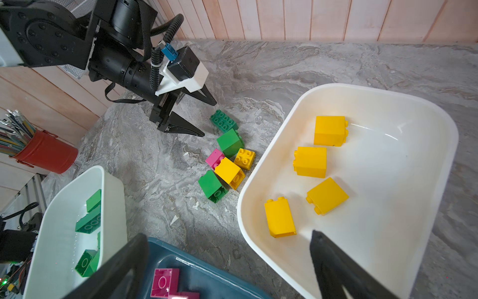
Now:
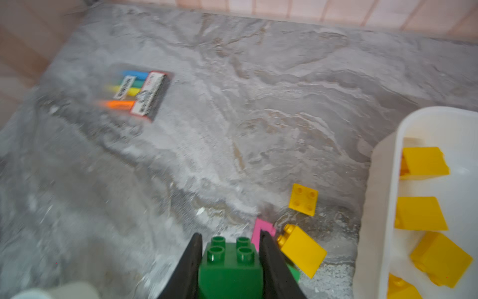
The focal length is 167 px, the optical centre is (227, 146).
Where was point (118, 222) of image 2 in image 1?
[144, 155]
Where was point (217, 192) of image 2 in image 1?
[198, 144]
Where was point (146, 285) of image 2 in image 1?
[146, 188]
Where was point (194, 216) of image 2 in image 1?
[181, 156]
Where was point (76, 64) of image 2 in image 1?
hidden
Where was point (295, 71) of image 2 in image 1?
[272, 73]
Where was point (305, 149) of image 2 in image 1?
[260, 122]
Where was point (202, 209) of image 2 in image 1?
[187, 153]
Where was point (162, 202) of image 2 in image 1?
[168, 147]
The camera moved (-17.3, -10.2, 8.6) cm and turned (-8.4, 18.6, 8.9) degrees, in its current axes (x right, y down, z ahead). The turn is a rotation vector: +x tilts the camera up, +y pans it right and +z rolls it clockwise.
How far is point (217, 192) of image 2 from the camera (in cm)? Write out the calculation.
Match in image 1: (198, 144)
Lens distortion: small
Corrected for the turn = (198, 144) rotated by (8.4, -18.6, -8.9) degrees = (134, 127)
Disparity in x = 134 - 217 = -83 px
Pixels from centre = 134 - 227 = -93 px
Depth = (focal length · move right - pixels from centre · move ahead) / disparity = (167 · (-17.3) - (-93) · 8.6) / (-83) = (-2889.1 - (-799.8)) / (-83) = -2089.3 / (-83) = 25.2 cm
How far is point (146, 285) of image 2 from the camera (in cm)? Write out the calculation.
Match in image 1: (146, 188)
Lens distortion: small, but non-square pixels can throw off triangulation
Estimated depth ≈ 22.7 cm
